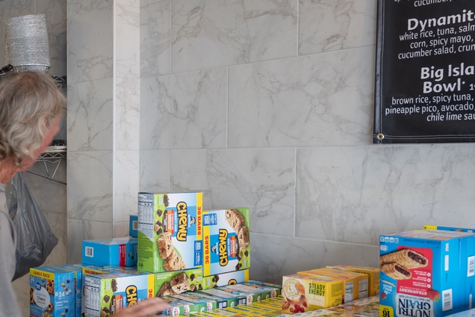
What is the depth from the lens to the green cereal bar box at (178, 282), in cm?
206.2
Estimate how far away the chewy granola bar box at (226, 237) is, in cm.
220.1
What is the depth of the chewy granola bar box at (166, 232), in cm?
201.4
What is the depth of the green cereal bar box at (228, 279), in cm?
222.1
